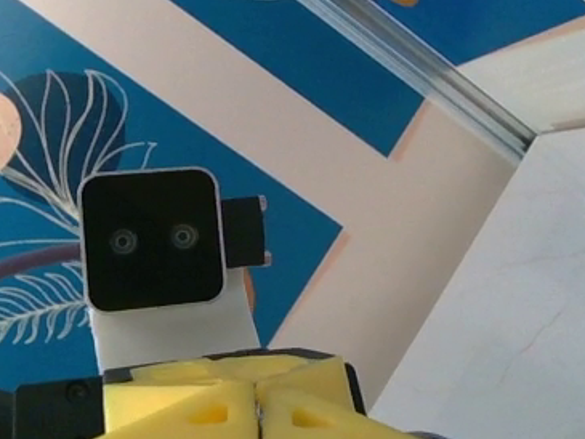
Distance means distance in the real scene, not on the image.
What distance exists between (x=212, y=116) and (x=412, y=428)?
424mm

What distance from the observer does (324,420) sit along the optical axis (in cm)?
8.1

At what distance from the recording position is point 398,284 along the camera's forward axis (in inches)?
33.11

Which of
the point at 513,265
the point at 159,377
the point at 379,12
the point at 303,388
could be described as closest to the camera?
the point at 303,388

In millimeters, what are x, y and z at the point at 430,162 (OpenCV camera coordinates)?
(183, -77, 849)

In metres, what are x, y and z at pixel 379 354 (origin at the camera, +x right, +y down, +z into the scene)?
(0.111, 0.175, 0.836)

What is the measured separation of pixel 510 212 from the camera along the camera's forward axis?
29.82 inches

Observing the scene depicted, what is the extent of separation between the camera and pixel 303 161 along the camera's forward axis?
80.5cm

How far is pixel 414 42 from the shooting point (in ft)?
2.649

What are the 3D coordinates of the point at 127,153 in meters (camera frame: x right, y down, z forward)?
(-0.200, -0.081, 0.749)

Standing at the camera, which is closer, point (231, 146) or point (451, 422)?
point (451, 422)

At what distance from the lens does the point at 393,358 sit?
33.08 inches

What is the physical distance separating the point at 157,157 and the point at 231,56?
157 mm

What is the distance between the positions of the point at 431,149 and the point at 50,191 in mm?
490

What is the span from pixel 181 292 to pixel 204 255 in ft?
0.042

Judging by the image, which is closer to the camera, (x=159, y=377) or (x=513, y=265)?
(x=159, y=377)

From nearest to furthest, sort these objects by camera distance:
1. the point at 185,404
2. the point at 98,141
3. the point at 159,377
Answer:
the point at 185,404 → the point at 159,377 → the point at 98,141

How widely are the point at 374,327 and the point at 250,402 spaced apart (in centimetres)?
76.6

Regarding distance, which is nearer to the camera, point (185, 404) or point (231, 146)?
point (185, 404)

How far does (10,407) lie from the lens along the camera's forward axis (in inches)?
9.44

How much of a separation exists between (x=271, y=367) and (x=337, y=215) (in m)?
0.680

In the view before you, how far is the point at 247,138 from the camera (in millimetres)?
786

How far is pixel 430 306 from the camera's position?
85.3 cm
